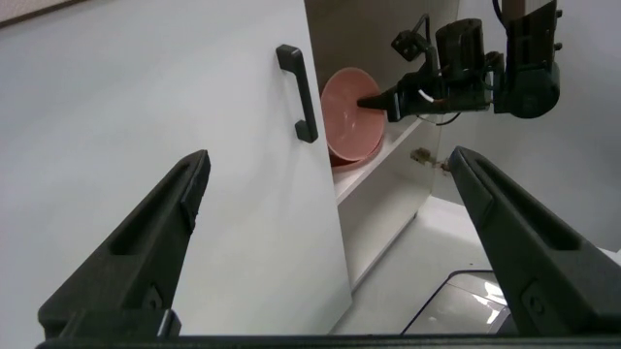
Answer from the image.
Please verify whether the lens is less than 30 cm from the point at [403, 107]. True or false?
false
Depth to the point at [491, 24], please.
53.3 cm
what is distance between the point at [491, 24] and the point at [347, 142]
31.2 cm
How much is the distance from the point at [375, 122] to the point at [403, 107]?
7.8 cm
